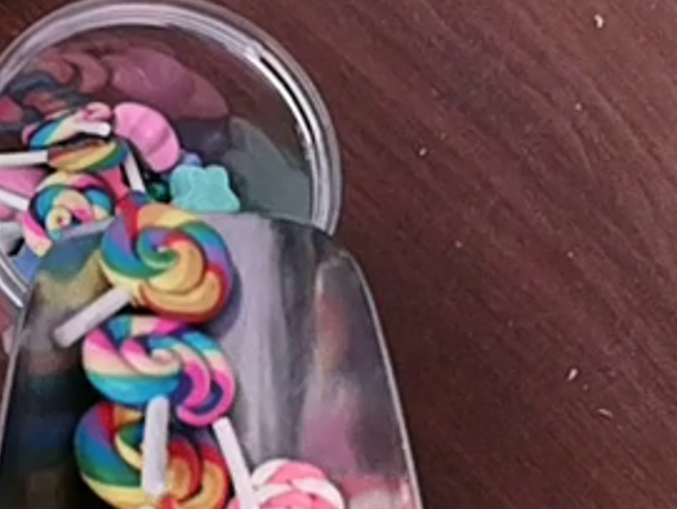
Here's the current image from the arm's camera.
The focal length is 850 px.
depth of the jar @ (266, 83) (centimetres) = 20.3
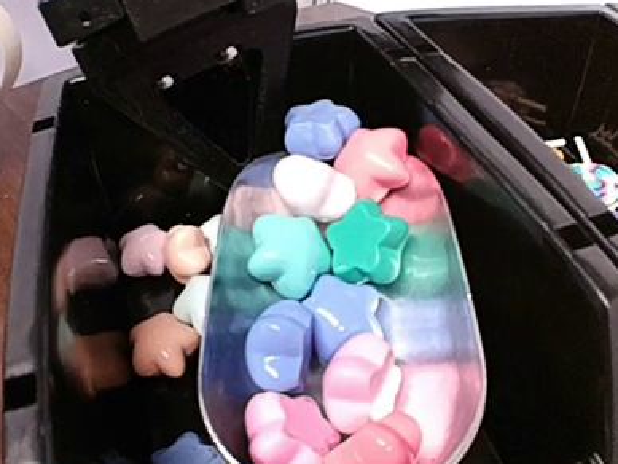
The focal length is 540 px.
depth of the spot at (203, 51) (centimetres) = 15.1
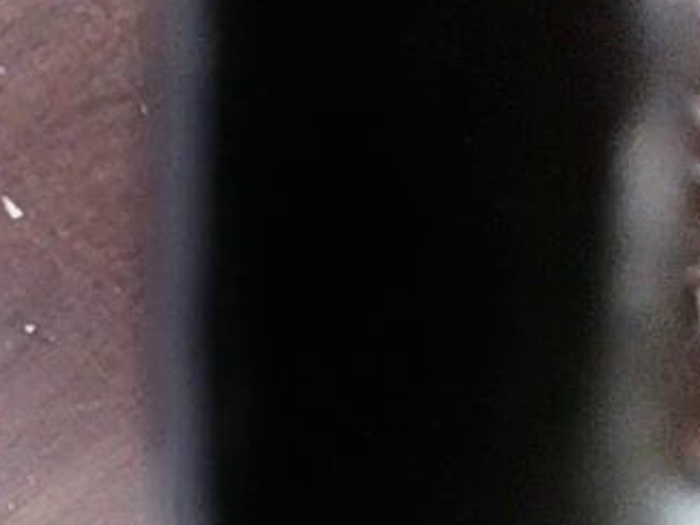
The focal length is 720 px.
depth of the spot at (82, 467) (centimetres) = 12.6
